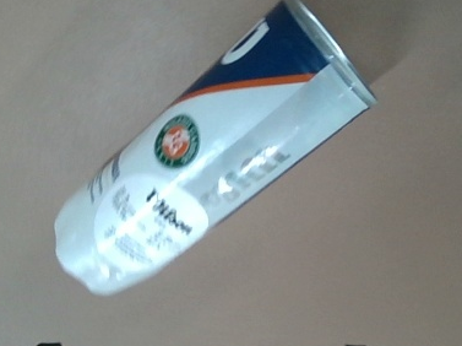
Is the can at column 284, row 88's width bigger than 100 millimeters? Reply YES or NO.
NO
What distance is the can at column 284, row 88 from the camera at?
237 millimeters
